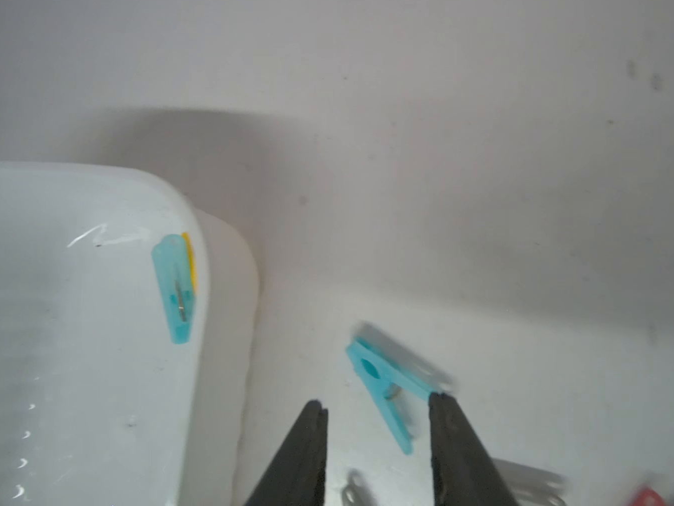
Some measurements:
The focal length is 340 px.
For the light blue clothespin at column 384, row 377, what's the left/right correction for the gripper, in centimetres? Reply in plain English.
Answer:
Estimate: 1.6 cm right.
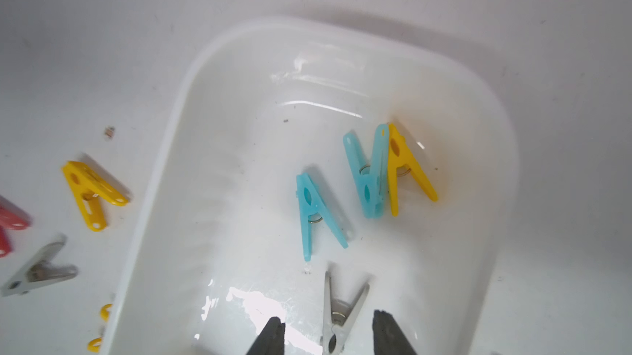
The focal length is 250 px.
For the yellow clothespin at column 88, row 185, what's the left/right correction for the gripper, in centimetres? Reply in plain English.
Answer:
Estimate: 16.7 cm left.
